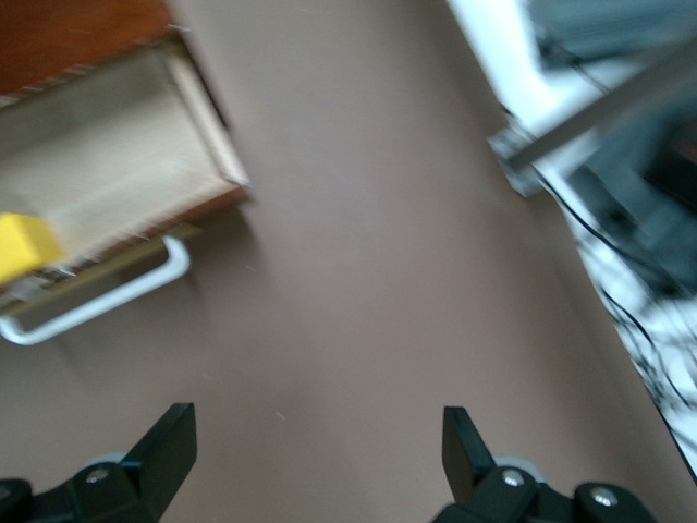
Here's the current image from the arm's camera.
What is the true 3D distance from the surface at <548, 224> to the surface at <159, 271>?
Options: 2482 millimetres | 513 millimetres | 1128 millimetres
513 millimetres
Distance of the surface at <159, 271> from the lens?
Options: 724 millimetres | 1032 millimetres | 508 millimetres
508 millimetres
In this picture, how far from the camera is the surface at <548, 224>?
Options: 1003 millimetres | 579 millimetres | 334 millimetres | 193 millimetres
579 millimetres
